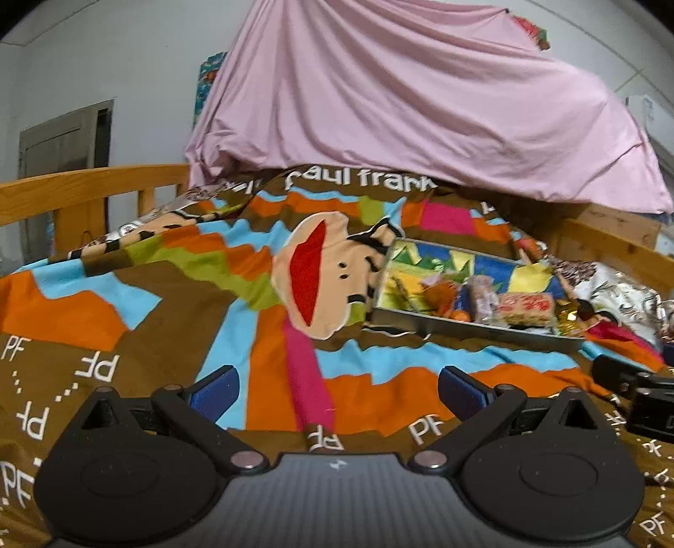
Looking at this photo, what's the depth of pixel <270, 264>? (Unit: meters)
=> 0.471 m.
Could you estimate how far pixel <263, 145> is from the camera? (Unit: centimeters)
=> 84.6 cm.
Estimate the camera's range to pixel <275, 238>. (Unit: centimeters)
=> 53.4 cm.
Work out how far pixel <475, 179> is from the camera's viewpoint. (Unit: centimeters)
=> 73.7 cm.
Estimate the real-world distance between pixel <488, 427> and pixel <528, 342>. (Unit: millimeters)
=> 397 mm.
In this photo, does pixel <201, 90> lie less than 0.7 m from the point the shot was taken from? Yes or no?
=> No.
